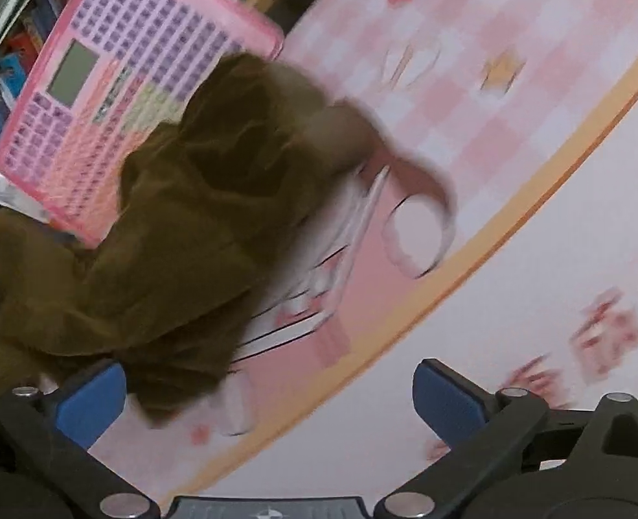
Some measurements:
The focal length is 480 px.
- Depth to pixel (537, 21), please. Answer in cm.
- Pixel (537, 21) sits about 21.6 centimetres away.
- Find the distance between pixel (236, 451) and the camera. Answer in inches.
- Roughly 11.0 inches from the viewpoint.
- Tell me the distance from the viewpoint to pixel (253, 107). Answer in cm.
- Its depth is about 29.9 centimetres.
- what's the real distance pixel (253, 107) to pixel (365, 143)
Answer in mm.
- About 76 millimetres, straight-line.
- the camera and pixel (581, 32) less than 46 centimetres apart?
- Yes
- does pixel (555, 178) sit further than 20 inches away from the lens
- No
